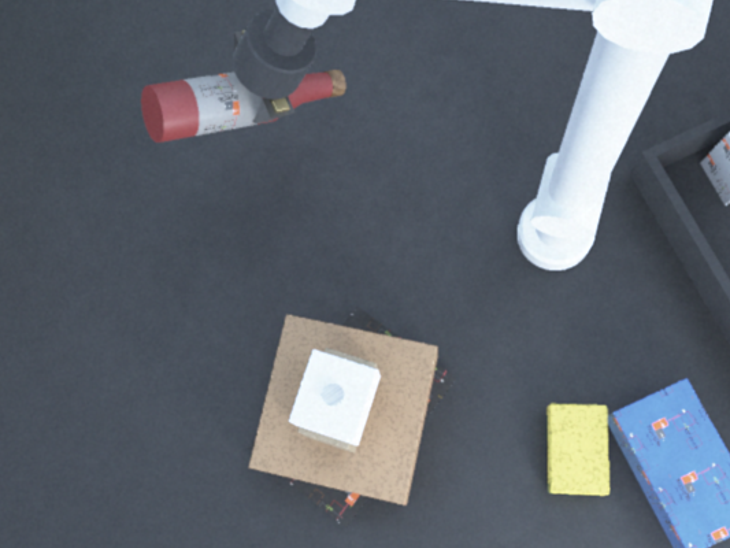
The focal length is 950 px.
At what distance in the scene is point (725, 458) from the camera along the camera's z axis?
106.1cm

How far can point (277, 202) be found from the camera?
4.050 ft

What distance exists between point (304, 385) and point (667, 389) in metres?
0.424

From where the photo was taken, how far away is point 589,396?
45.14 inches

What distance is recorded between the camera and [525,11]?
1.273 metres

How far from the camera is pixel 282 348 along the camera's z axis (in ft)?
3.590

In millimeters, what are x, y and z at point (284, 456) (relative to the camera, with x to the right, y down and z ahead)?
(-91, 206, 1065)

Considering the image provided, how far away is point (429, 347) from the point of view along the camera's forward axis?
1.082 meters

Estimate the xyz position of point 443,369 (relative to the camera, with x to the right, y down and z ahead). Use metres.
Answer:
(0.095, 0.116, 1.156)

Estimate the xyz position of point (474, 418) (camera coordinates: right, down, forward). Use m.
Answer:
(0.132, 0.174, 1.150)

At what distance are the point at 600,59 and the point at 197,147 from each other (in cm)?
68.5

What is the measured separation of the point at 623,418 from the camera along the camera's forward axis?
42.48 inches

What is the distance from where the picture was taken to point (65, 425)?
46.62 inches

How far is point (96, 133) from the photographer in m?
1.277

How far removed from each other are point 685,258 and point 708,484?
270mm
